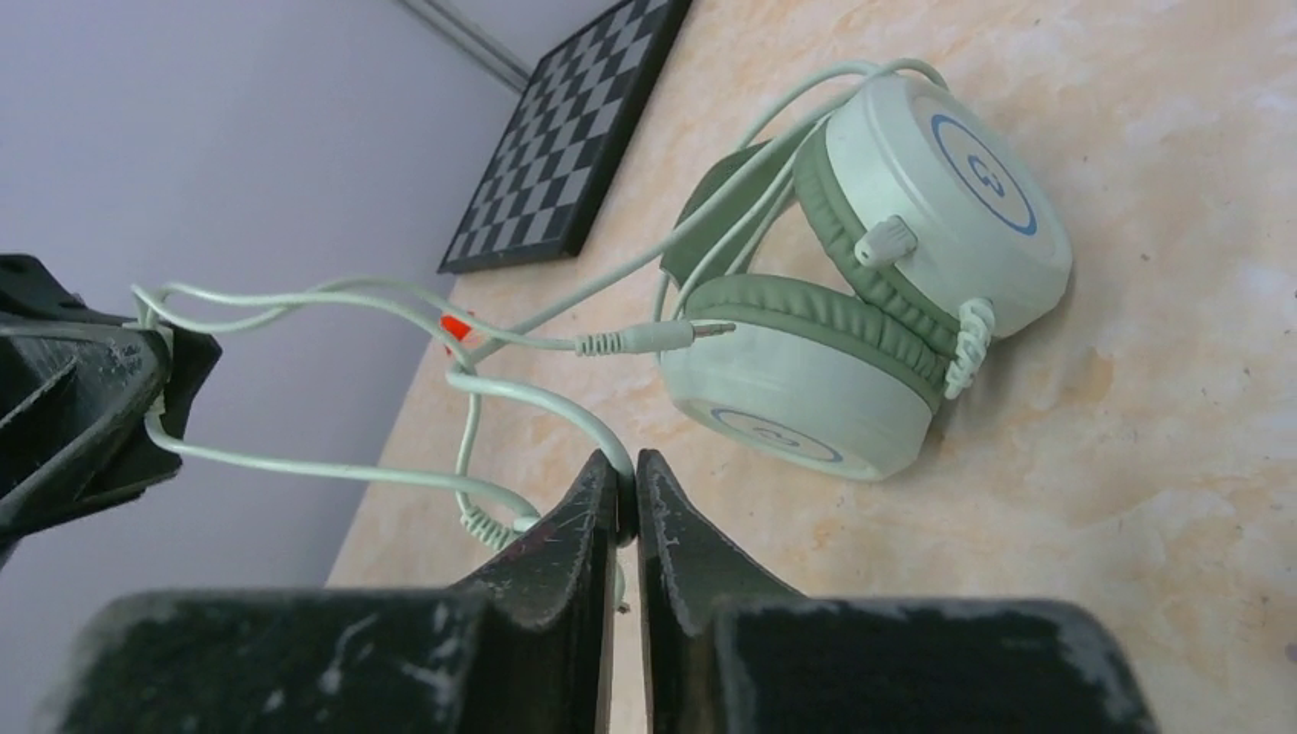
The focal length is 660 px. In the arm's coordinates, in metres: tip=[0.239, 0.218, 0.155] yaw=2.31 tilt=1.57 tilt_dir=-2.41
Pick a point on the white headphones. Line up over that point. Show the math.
White headphones: at (822, 386)
Spot straight below the gripper: (939, 620)
Error right in the image ~ 0.018 m, after correcting for the viewing angle (in raw pixels, the point is left of the landing spot)
Error up in the image ~ 0.048 m
Image right, in the arm's axes = (cos(yaw), sin(yaw)) = (cos(2.31), sin(2.31)) = (-0.674, 0.739)
Image up, in the arm's axes = (-sin(yaw), cos(yaw)) = (-0.739, -0.674)
Move = error right * image right + error up * image up = 0.018 * (-0.674, 0.739) + 0.048 * (-0.739, -0.674) = (-0.048, -0.019) m
New position = tip + move = (0.239, 0.218) + (-0.048, -0.019) = (0.191, 0.199) m
Length of the move = sqrt((-0.048)**2 + (-0.019)**2) = 0.052 m
Lined up already (within 0.02 m)? 0.052 >= 0.02, so no
